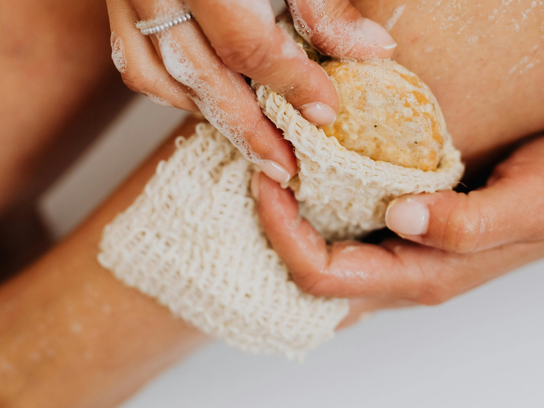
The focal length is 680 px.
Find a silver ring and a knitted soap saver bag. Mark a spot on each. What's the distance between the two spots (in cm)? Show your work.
Silver ring: pixel (161, 24), depth: about 20.8 cm
Knitted soap saver bag: pixel (233, 245), depth: about 26.6 cm
Difference across the image: about 7.7 cm
Depth difference = 26.6 - 20.8 = 5.8 cm
Total distance = sqrt(difference across the image^2 + depth difference^2) = sqrt(7.7^2 + 5.8^2) = 9.6 cm
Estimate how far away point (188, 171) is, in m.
0.26
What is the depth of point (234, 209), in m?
0.26
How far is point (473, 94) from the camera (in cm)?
26.0
